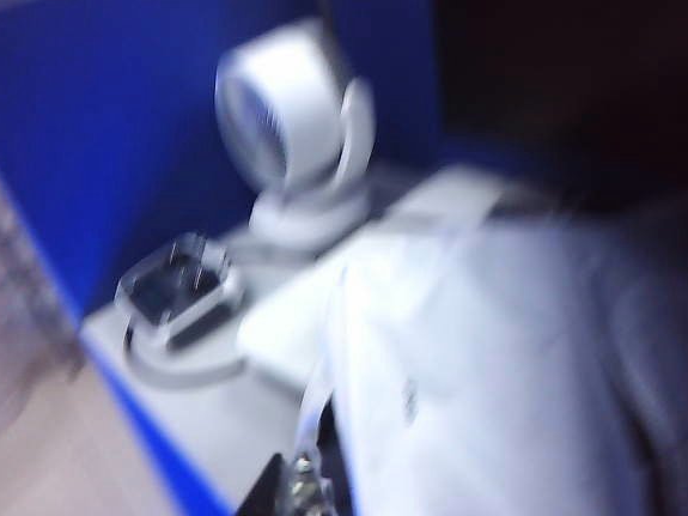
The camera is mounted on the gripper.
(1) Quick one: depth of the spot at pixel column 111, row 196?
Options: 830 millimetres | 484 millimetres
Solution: 830 millimetres
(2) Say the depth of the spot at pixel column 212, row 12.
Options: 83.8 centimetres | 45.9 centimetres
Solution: 83.8 centimetres
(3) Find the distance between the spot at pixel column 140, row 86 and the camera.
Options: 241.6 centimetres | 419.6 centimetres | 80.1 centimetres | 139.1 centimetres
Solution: 80.1 centimetres
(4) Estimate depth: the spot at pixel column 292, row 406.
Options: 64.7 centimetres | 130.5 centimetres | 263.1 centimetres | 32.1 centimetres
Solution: 64.7 centimetres
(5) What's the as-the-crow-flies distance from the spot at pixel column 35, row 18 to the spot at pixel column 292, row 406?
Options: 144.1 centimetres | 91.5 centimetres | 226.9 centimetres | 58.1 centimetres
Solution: 58.1 centimetres
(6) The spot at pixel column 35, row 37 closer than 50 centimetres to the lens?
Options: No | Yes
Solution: No
